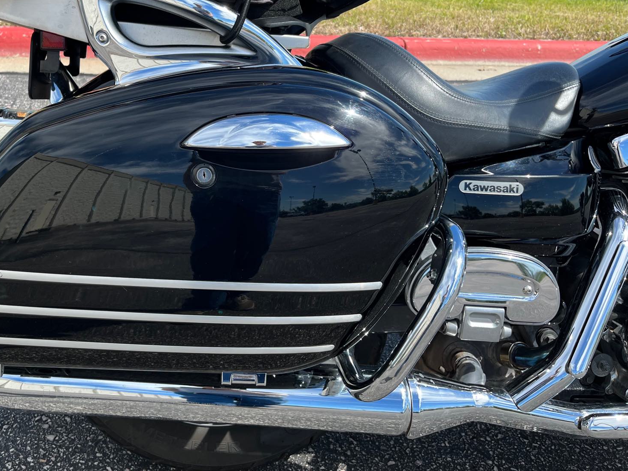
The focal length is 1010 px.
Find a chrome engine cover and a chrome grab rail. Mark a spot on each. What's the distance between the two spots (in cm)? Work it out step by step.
Chrome engine cover: at (494, 292), depth ≈ 127.3 cm
Chrome grab rail: at (165, 57), depth ≈ 126.8 cm
Offset across the image ≈ 50.8 cm
Depth offset = 127.3 − 126.8 = 0.5 cm
Straight-line distance = √(offset across the image² + depth offset²) = √(50.8² + 0.5²) = 50.8 cm
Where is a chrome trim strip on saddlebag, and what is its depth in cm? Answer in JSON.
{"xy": [155, 285], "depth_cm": 115.7}
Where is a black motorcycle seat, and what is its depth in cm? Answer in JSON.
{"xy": [459, 105], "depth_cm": 129.1}
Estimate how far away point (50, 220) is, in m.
1.14
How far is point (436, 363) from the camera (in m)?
1.39
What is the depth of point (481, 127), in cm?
127.9
